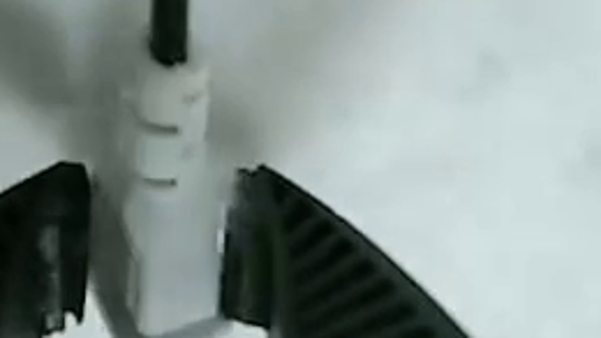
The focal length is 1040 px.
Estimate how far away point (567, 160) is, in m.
0.120
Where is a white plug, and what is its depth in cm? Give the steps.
Position in the image: (158, 234)
Endpoints: (99, 223), (222, 220)
Size in pixels = √((222 - 99)² + (223 - 220)²) = 123 px
Actual size ≈ 1.5 cm
Distance = focal length · actual size / size in pixels = 1040 · 1.5 / 123 = 12.7 cm
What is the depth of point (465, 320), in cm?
14.2
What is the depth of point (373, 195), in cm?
12.9
